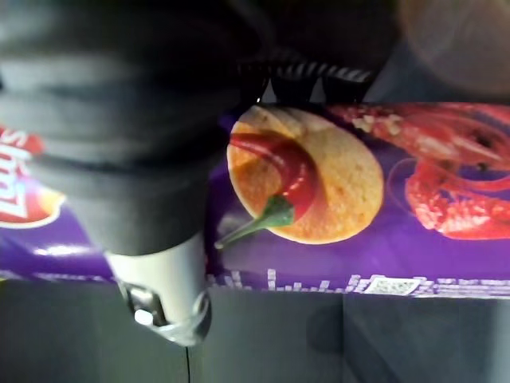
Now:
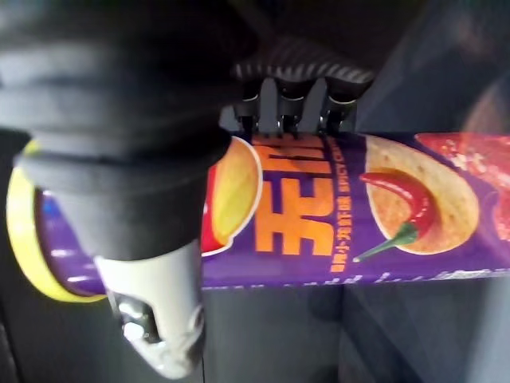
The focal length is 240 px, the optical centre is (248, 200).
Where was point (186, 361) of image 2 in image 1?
on the gripper
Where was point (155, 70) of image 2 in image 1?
on the gripper
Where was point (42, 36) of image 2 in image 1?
on the gripper
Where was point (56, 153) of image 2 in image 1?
on the gripper
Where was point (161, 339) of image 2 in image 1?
on the gripper
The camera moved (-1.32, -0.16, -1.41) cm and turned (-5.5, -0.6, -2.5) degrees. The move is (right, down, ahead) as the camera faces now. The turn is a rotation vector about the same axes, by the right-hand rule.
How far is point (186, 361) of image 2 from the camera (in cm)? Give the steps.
Match in image 1: it moves with the camera, so can't triangulate
Depth ≈ 7.7 cm
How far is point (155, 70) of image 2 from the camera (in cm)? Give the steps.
Match in image 1: it moves with the camera, so can't triangulate
Depth ≈ 4.0 cm
